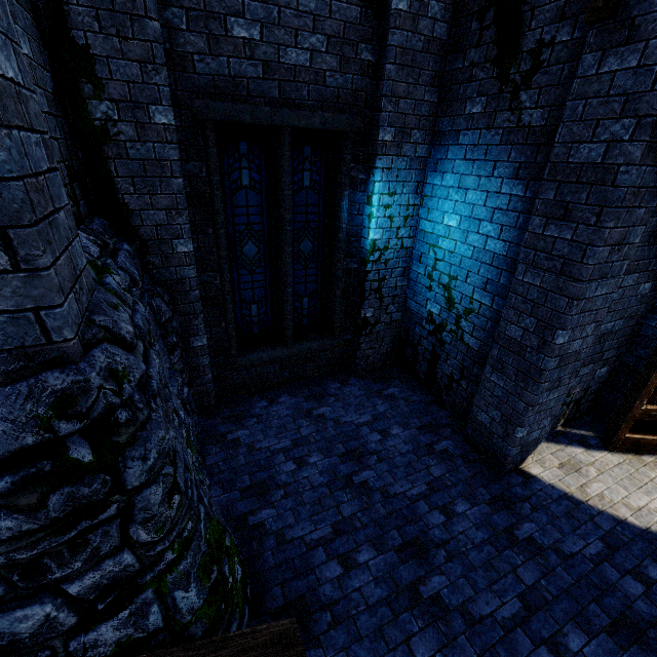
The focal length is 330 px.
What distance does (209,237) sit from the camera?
4809mm

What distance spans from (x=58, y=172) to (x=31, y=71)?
173 cm

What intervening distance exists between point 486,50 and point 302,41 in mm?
2426

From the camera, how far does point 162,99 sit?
369 centimetres

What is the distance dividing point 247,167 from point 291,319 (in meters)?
2.50

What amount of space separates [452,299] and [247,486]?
14.2ft

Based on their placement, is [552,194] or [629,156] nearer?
[629,156]

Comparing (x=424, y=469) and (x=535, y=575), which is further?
(x=424, y=469)

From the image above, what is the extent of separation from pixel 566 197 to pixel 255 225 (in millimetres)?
4173

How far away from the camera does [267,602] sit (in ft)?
11.1

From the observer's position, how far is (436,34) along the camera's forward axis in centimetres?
463

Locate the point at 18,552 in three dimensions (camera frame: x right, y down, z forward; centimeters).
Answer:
(-159, 115, 169)

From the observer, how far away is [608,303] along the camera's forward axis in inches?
154

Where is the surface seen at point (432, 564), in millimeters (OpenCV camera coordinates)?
(1197, 2706, 3773)

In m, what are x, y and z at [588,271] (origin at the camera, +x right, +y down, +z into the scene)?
(2.73, -0.60, 3.45)

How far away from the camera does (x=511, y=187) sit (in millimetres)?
4332

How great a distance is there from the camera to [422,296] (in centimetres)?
628

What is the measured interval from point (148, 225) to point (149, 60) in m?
1.73

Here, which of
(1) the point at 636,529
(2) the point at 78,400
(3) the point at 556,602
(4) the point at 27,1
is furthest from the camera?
(1) the point at 636,529

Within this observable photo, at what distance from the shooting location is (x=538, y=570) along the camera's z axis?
376cm

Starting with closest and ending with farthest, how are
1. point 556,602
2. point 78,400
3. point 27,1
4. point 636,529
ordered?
point 78,400 < point 27,1 < point 556,602 < point 636,529

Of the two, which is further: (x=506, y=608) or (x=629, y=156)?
(x=506, y=608)

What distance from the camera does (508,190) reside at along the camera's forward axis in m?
4.38
